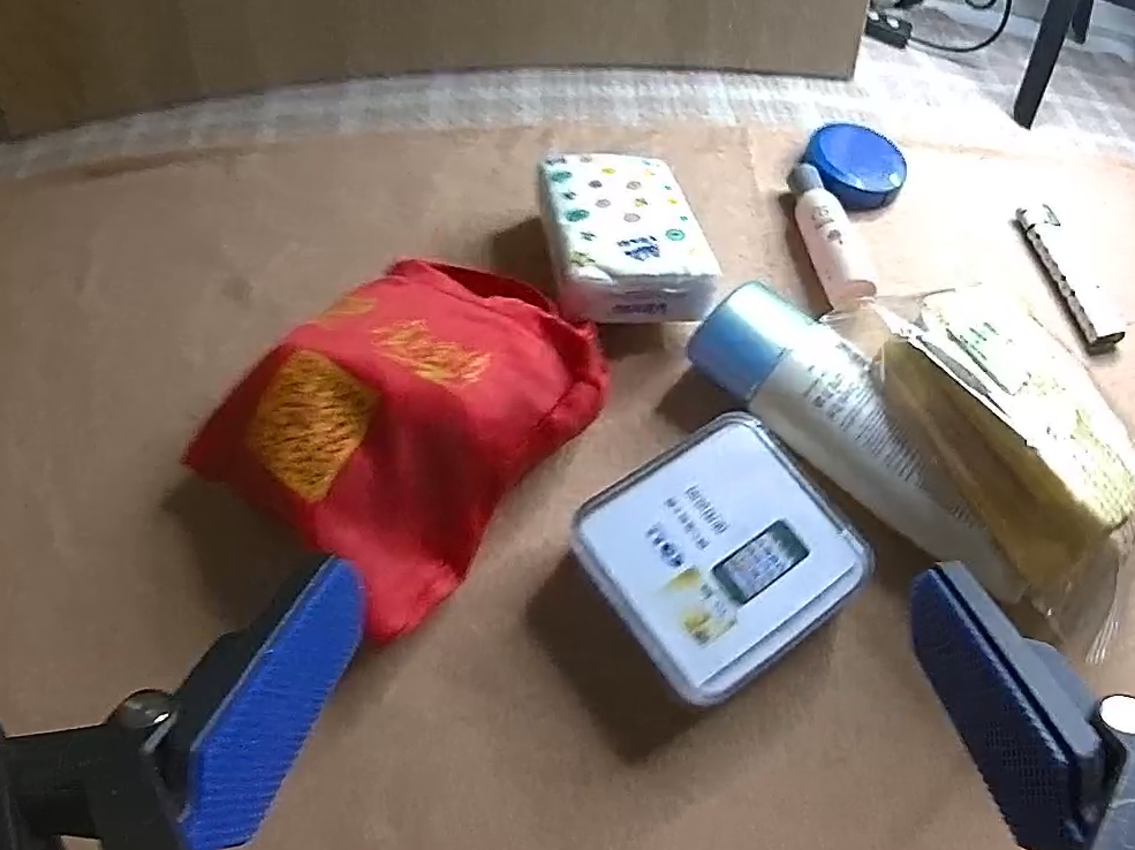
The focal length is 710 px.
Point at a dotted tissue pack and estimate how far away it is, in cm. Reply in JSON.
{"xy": [626, 234], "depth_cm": 24.6}
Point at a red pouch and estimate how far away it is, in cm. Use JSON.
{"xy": [401, 424], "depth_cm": 19.2}
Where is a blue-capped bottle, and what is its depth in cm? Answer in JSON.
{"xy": [847, 418], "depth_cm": 22.0}
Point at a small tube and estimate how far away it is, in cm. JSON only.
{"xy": [829, 240], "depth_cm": 27.8}
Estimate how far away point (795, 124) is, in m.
0.345
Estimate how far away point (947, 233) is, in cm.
31.0
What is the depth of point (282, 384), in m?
0.196
